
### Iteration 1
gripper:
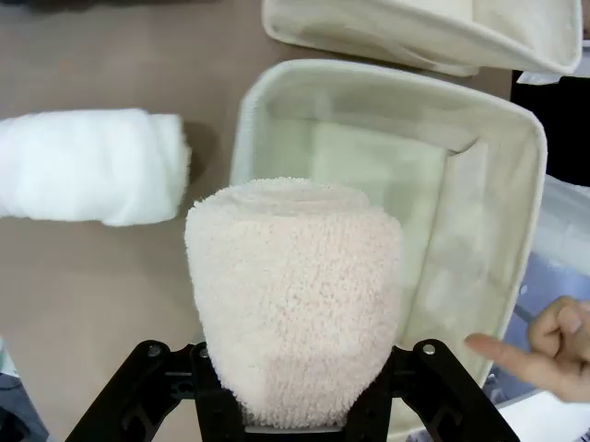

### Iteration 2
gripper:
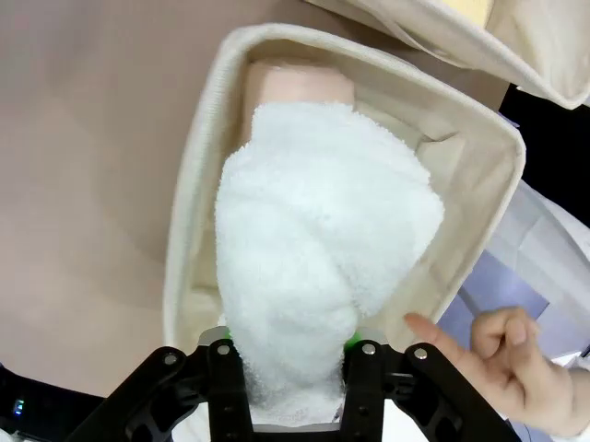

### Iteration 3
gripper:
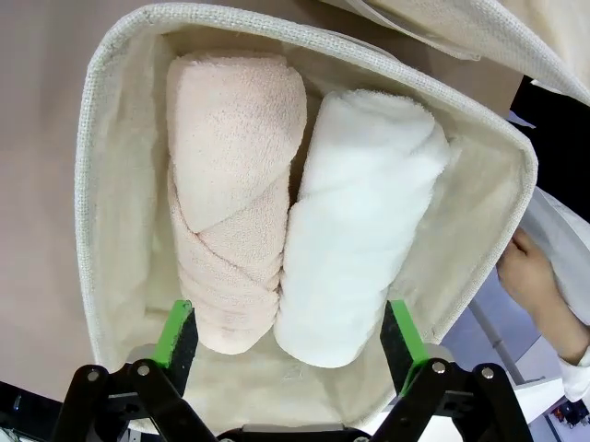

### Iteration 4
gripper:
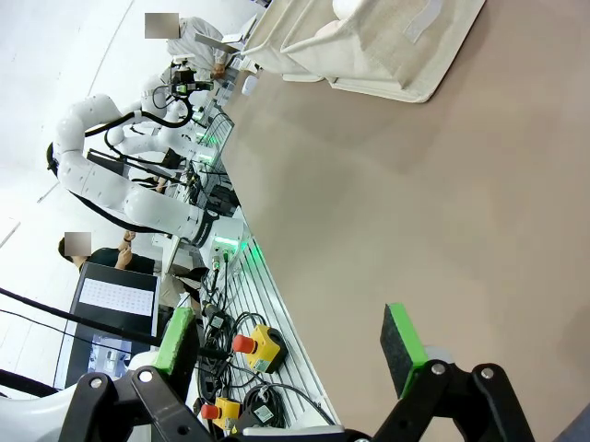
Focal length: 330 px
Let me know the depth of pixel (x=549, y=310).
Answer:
0.174 meters
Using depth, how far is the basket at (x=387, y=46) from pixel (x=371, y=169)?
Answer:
0.151 meters
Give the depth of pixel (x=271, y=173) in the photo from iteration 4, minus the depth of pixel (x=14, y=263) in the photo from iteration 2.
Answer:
0.390 meters
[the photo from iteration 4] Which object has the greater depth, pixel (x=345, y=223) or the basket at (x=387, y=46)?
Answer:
pixel (x=345, y=223)
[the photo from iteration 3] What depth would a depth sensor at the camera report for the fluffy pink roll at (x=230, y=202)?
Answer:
0.169 meters
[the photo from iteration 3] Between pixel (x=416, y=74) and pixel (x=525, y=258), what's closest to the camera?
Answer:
pixel (x=416, y=74)
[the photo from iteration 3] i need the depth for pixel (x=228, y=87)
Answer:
0.137 meters
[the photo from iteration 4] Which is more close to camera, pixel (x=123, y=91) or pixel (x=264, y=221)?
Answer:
pixel (x=264, y=221)
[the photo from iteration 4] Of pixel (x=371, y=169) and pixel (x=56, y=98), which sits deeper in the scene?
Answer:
pixel (x=56, y=98)
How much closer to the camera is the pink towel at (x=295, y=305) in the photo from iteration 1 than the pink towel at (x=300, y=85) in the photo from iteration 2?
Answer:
0.102 meters
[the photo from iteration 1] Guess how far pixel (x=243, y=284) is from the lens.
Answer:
0.084 meters
